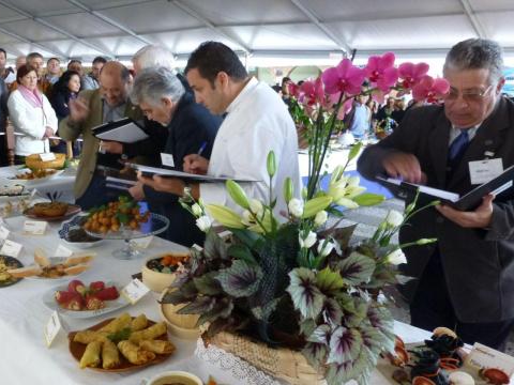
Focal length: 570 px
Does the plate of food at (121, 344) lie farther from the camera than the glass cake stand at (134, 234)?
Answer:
no
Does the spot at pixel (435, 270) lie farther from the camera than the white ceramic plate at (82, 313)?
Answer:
yes
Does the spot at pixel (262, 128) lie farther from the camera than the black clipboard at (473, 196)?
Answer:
yes
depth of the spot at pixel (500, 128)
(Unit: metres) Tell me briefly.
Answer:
About 1.80 meters.
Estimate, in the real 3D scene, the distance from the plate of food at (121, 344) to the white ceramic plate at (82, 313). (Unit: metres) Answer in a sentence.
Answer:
It comes to 0.24 meters.
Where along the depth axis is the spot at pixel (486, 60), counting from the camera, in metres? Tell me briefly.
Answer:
1.70 meters or so.
